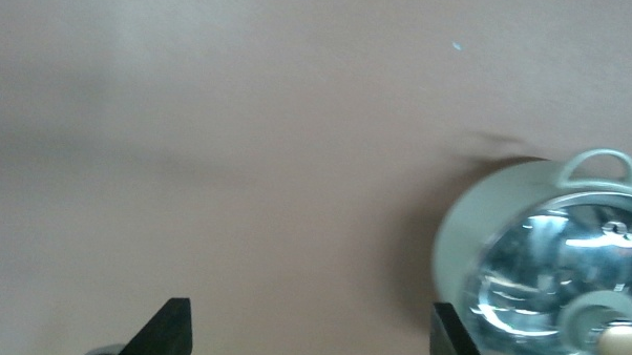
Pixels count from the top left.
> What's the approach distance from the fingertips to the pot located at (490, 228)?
Roughly 22.4 centimetres.
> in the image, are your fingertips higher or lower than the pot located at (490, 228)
Lower.
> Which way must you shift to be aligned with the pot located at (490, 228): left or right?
Right.
